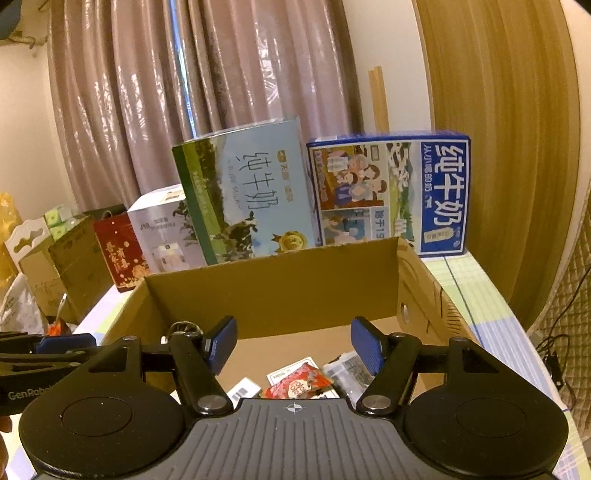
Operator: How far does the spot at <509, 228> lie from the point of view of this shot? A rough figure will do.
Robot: 55 centimetres
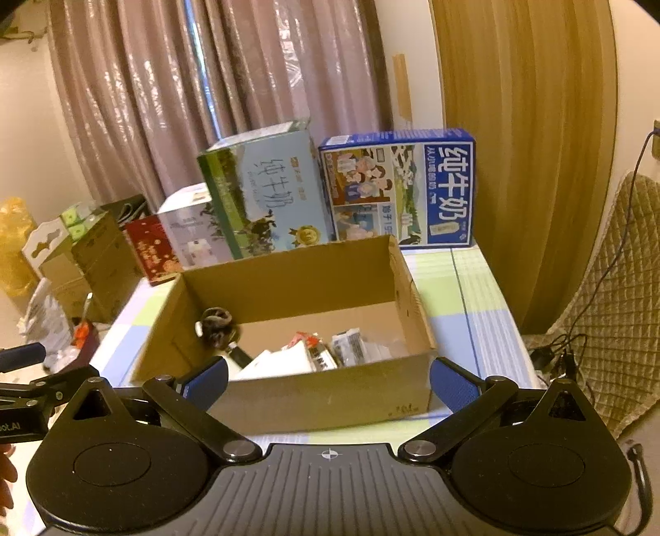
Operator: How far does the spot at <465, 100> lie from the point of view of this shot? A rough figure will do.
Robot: 49 centimetres
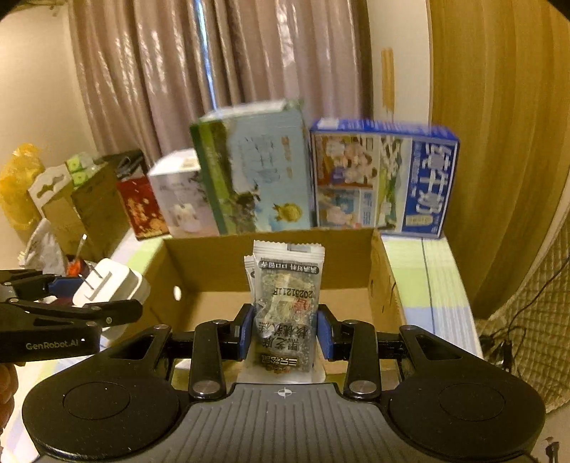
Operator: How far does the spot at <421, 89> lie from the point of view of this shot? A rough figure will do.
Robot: 46 centimetres
